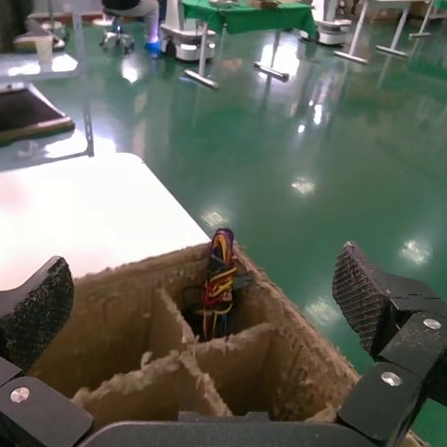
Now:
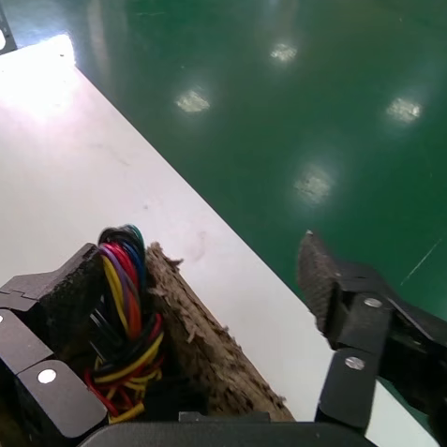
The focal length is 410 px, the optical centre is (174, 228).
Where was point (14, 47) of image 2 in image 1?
[92, 151]
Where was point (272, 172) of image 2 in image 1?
[283, 279]
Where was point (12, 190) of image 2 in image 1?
[106, 243]
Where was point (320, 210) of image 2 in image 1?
[322, 316]
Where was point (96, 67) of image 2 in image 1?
hidden
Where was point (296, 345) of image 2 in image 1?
hidden
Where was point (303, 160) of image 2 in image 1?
[310, 273]
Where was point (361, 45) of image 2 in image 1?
[367, 188]
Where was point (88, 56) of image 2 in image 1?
hidden
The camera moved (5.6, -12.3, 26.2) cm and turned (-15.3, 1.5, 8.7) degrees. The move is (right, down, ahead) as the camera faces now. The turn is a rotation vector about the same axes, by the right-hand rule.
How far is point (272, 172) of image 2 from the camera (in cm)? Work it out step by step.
Match in image 1: (283, 279)
Lens distortion: small
Corrected for the turn = (283, 279) rotated by (15.3, -1.5, -8.7) degrees = (270, 153)
Disparity in y = 153 - 172 = -19 px
Pixels from centre = 153 - 228 = -75 px
Depth = (focal length * move down - pixels from centre * move ahead) / disparity = (410 * (-12.3) - (-75) * 26.2) / (-19) = (-5043 - (-1965)) / (-19) = -3078 / (-19) = 162.0 cm
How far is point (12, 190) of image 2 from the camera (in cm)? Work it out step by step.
Match in image 1: (106, 243)
Lens distortion: small
Corrected for the turn = (106, 243) rotated by (15.3, -1.5, -8.7) degrees = (88, 143)
Disparity in x = 88 - 12 = 76 px
Pixels from centre = 88 - 174 = -86 px
Depth = (focal length * move right - pixels from centre * move ahead) / disparity = (410 * 5.6 - (-86) * 26.2) / 76 = (2296 - (-2253.2)) / 76 = 4549.2 / 76 = 59.9 cm
